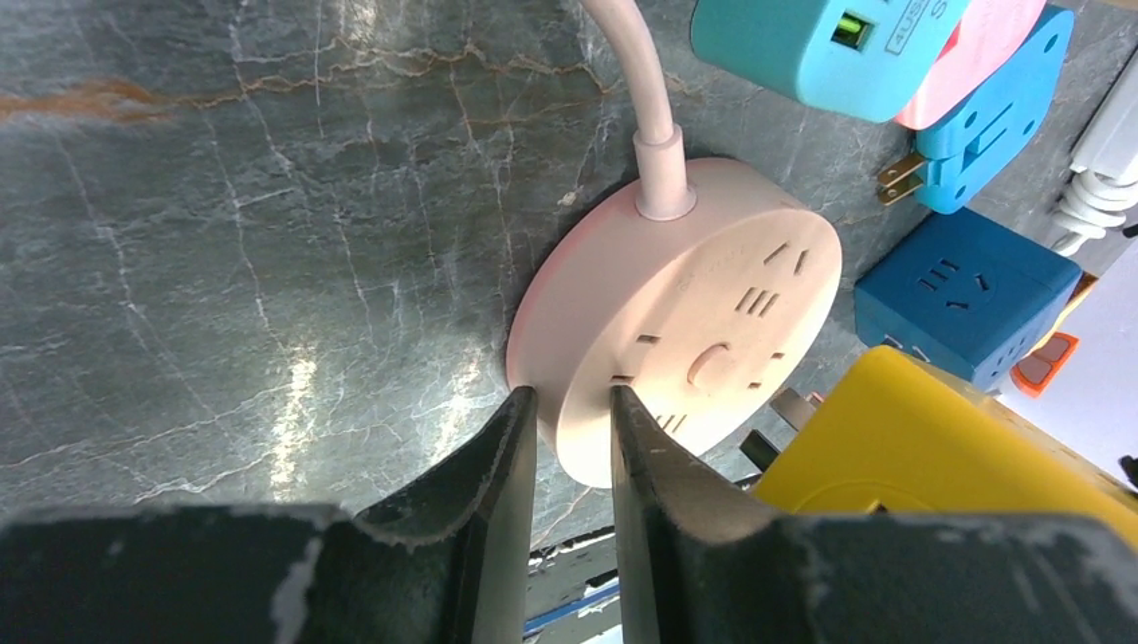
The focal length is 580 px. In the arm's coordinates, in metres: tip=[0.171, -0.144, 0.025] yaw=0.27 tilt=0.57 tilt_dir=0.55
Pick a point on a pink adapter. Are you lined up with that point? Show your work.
Pink adapter: at (1001, 27)
Going straight down, the gripper lands at: (570, 396)
Error right in the picture ≈ 0.147 m
Error up in the picture ≈ 0.067 m
Picture right, in the arm's axes = (cos(yaw), sin(yaw)) = (cos(0.27), sin(0.27)) = (0.964, 0.267)
Picture up, in the arm's axes = (-sin(yaw), cos(yaw)) = (-0.267, 0.964)
Move = error right * picture right + error up * picture up = 0.147 * (0.964, 0.267) + 0.067 * (-0.267, 0.964) = (0.124, 0.104) m
Goal = tip + move = (0.171, -0.144) + (0.124, 0.104) = (0.295, -0.040) m
Length of the move = sqrt(0.124^2 + 0.104^2) = 0.162 m
Lined up (within 0.02 m)? 0.162 >= 0.02, so no
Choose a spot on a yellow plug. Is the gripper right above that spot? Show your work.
Yellow plug: at (910, 446)
Going straight down, the gripper lands at: (570, 396)
Error right in the picture ≈ 0.015 m
Error up in the picture ≈ 0.046 m (measured in the arm's xy plane; from this camera angle, the point appears below the landing spot)
Picture right, in the arm's axes = (cos(yaw), sin(yaw)) = (cos(0.27), sin(0.27)) = (0.964, 0.267)
Picture up, in the arm's axes = (-sin(yaw), cos(yaw)) = (-0.267, 0.964)
Move = error right * picture right + error up * picture up = 0.015 * (0.964, 0.267) + 0.046 * (-0.267, 0.964) = (0.002, 0.048) m
Goal = tip + move = (0.171, -0.144) + (0.002, 0.048) = (0.173, -0.096) m
Length of the move = sqrt(0.002^2 + 0.048^2) = 0.048 m
Lined up (within 0.02 m)? 0.048 >= 0.02, so no
